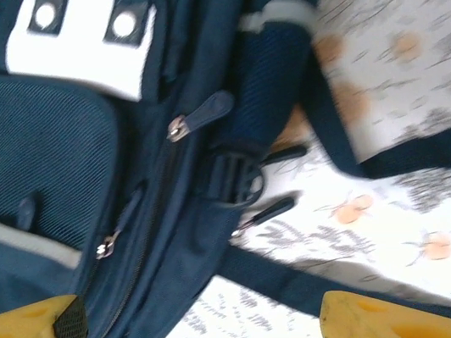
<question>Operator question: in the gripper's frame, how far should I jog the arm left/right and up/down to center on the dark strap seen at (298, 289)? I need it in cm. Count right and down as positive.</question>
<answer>[6.1, 7.3]</answer>
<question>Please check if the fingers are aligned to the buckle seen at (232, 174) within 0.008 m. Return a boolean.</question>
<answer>false</answer>
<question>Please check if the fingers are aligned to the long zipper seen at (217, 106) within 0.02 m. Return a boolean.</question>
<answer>false</answer>
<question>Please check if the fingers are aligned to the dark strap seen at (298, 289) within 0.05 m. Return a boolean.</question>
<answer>false</answer>
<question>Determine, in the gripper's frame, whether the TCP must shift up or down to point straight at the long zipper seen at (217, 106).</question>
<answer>up</answer>
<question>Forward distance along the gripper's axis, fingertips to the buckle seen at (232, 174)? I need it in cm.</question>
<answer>9.7</answer>
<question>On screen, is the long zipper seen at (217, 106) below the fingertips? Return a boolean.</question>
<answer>false</answer>
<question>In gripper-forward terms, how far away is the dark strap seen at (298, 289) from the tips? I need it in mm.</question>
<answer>86</answer>
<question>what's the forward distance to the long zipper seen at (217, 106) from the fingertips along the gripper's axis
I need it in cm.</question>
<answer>10.2</answer>
